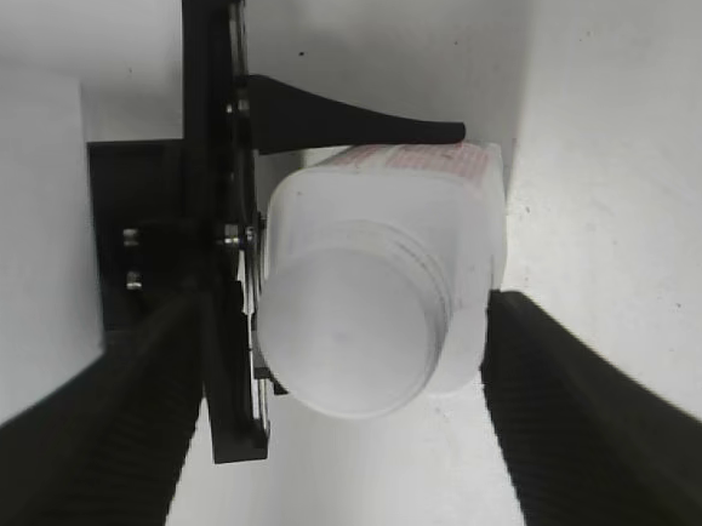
Question: camera to the cap at (348, 332) distance pls
(Unit: centimetres) Just the number.
Answer: 11

